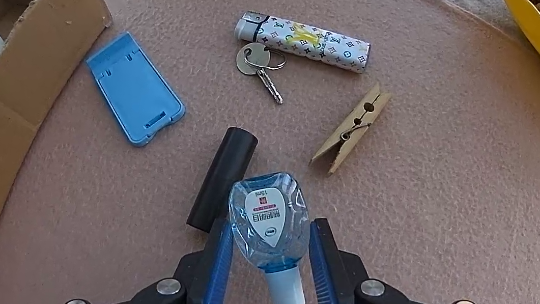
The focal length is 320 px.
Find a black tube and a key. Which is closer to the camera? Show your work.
Black tube: pixel (225, 172), depth: about 14.4 cm
Key: pixel (261, 67), depth: about 17.4 cm
Comparison: 14.4 < 17.4
Closer: black tube
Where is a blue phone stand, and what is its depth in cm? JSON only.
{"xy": [136, 91], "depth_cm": 17.2}
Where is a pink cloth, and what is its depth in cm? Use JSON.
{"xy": [446, 200], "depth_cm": 15.0}
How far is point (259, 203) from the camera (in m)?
0.116
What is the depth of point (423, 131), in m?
0.165
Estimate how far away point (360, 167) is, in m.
0.158
